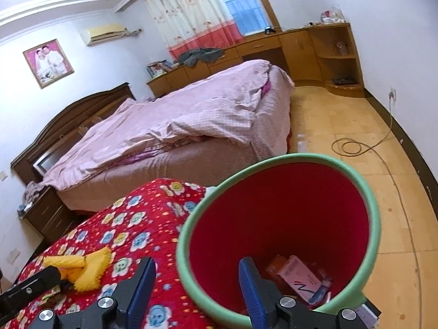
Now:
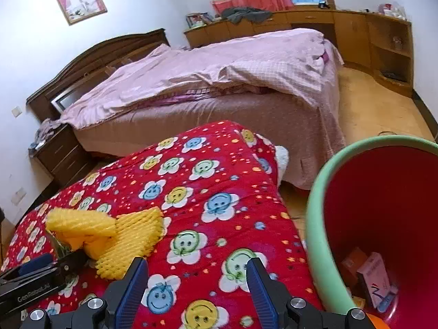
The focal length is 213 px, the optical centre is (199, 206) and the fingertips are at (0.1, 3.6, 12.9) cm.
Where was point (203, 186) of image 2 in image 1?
[134, 230]
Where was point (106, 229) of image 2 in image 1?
[79, 263]
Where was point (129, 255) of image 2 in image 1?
[91, 277]
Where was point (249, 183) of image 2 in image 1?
[157, 223]
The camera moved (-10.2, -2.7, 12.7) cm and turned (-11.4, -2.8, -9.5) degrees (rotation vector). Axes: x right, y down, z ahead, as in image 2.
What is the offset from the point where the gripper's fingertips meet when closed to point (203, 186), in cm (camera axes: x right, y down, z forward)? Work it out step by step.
In image 1: (134, 230)
Lens distortion: too large to triangulate
Depth ≈ 24.2 cm
Right of the camera = (x − centre x) × depth / focal length = (203 − 199) × 24.2 / 213 = 0.5 cm
Down from the camera = (y − centre y) × depth / focal length = (186 − 206) × 24.2 / 213 = -2.3 cm
Offset = (right, down, depth) − fingertips = (0.5, -2.3, 24.2) − (0.1, 3.6, 12.9) = (0.4, -5.9, 11.3) cm
Would the fingertips close on that exact spot? no
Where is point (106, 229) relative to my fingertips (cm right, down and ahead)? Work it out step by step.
In image 1: (79, 263)
Lens distortion: too large to triangulate
Depth ≈ 20.8 cm
Right of the camera ≈ -9.7 cm
Down from the camera ≈ 2.4 cm
Offset = (right, down, depth) − fingertips = (-9.7, 2.4, 20.8) − (0.1, 3.6, 12.9) = (-9.8, -1.2, 7.9) cm
Would the fingertips close on that exact spot? no
